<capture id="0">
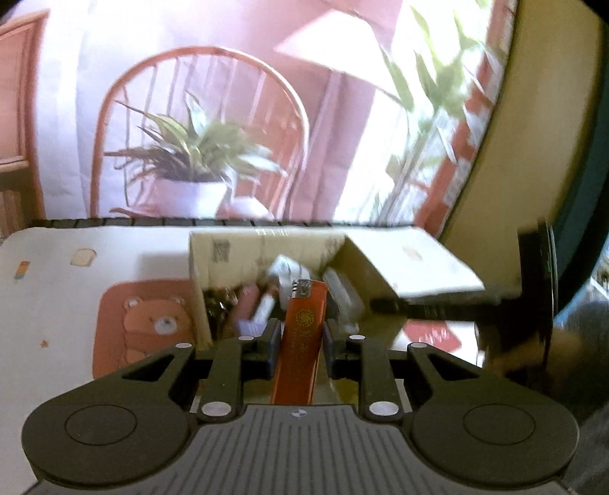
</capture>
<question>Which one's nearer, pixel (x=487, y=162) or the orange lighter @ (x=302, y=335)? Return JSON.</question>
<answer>{"value": "orange lighter @ (x=302, y=335)"}</answer>
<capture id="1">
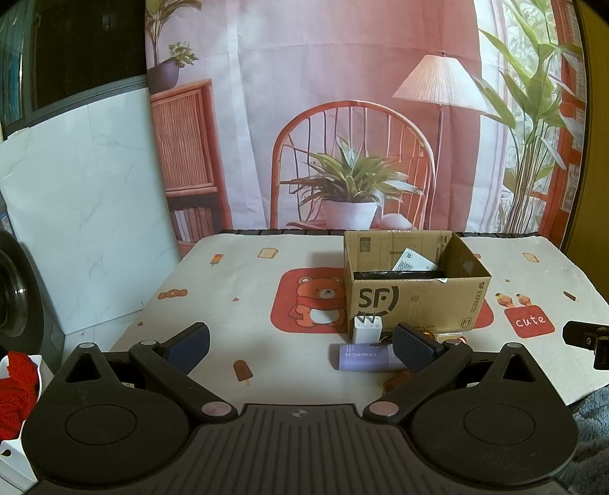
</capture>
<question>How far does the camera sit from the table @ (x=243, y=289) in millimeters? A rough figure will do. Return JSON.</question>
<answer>{"value_mm": 524}</answer>
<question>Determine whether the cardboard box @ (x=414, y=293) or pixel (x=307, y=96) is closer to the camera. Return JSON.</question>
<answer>{"value": "cardboard box @ (x=414, y=293)"}</answer>
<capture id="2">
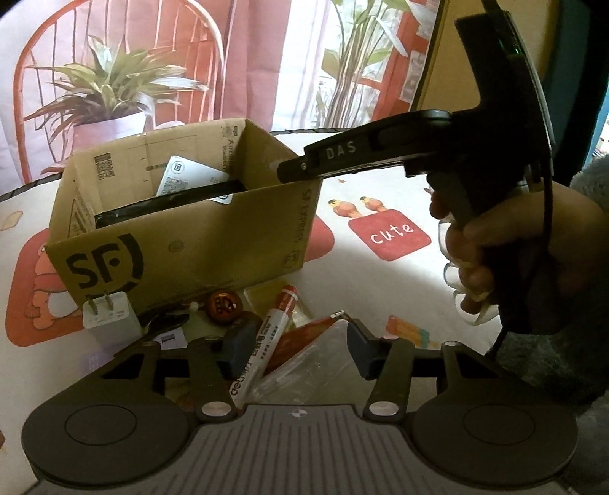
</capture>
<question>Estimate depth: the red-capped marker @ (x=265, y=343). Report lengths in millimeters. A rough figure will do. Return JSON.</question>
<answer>{"value_mm": 193}</answer>
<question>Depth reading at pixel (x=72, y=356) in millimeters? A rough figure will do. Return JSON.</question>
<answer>{"value_mm": 169}</answer>
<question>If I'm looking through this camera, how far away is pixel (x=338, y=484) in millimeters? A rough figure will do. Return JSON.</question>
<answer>{"value_mm": 38}</answer>
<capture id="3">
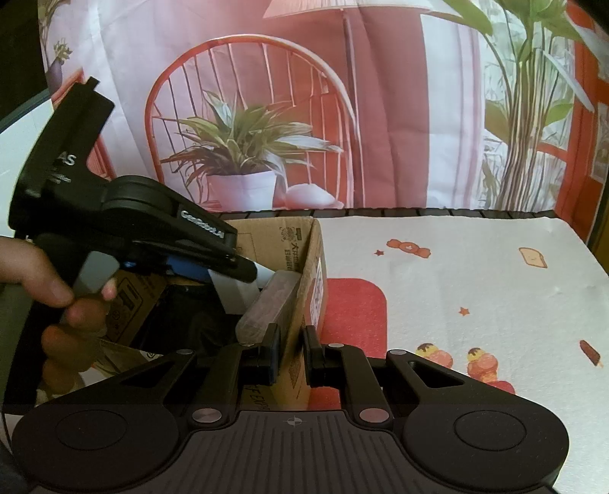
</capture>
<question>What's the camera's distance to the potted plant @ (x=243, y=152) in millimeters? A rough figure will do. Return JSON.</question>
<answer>{"value_mm": 471}</answer>
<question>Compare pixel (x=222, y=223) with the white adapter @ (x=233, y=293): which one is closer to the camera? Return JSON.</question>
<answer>{"value": "pixel (x=222, y=223)"}</answer>
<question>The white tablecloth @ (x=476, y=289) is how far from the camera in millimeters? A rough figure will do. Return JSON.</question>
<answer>{"value_mm": 277}</answer>
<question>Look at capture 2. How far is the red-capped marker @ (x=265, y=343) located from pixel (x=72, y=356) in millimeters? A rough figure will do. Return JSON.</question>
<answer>{"value_mm": 166}</answer>
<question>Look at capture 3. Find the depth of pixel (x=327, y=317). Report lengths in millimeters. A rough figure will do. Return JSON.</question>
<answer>{"value_mm": 291}</answer>
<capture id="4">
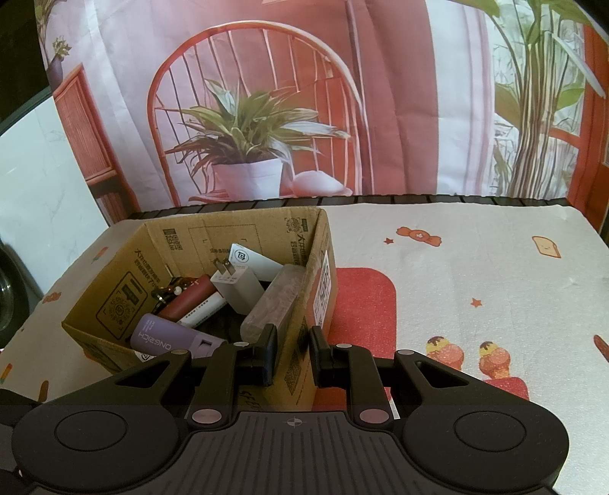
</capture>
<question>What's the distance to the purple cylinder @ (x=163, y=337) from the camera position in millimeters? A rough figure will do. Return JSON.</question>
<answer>{"value_mm": 228}</answer>
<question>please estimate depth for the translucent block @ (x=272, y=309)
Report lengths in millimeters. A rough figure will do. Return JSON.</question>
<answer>{"value_mm": 197}</answer>
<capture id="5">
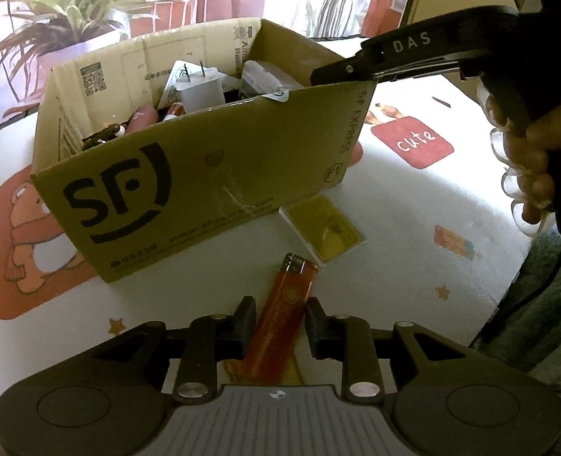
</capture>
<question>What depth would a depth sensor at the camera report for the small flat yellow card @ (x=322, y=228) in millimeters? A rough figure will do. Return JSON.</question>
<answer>{"value_mm": 216}</answer>
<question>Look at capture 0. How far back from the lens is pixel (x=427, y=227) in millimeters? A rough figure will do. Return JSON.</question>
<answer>{"value_mm": 813}</answer>
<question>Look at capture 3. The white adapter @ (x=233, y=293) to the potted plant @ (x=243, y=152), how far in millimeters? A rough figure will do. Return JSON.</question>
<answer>{"value_mm": 316}</answer>
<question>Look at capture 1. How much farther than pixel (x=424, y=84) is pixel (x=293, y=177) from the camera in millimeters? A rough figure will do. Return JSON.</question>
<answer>{"value_mm": 178}</answer>
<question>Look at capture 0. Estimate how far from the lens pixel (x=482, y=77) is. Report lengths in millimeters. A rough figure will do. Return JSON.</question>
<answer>{"value_mm": 522}</answer>
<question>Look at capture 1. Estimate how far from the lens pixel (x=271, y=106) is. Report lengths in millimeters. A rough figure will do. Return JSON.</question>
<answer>{"value_mm": 608}</answer>
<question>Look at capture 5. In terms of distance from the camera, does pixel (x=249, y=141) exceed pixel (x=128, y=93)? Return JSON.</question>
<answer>{"value": false}</answer>
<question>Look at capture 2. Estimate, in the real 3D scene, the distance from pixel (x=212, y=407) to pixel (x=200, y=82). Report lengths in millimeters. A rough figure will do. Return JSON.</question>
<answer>{"value_mm": 533}</answer>
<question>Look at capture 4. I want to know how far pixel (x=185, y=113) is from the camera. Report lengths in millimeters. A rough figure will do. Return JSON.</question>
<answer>{"value_mm": 445}</answer>
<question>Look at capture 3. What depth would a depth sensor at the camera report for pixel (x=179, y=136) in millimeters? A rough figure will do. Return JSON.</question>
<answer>{"value_mm": 477}</answer>
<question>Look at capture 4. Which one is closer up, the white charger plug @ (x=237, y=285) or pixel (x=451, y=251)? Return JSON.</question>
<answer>{"value": "white charger plug @ (x=237, y=285)"}</answer>
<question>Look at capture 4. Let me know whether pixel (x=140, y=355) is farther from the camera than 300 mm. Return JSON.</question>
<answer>{"value": false}</answer>
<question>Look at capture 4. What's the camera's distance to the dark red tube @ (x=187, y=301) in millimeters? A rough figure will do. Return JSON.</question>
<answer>{"value_mm": 280}</answer>
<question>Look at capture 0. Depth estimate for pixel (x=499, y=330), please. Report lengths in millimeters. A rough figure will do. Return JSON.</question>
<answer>{"value_mm": 188}</answer>
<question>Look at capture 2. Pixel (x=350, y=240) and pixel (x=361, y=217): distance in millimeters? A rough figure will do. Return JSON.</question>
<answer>{"value_mm": 56}</answer>
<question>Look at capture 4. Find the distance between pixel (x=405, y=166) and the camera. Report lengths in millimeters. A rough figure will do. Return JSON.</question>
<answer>{"value_mm": 414}</answer>
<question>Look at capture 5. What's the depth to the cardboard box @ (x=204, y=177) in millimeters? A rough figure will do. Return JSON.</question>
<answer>{"value_mm": 151}</answer>
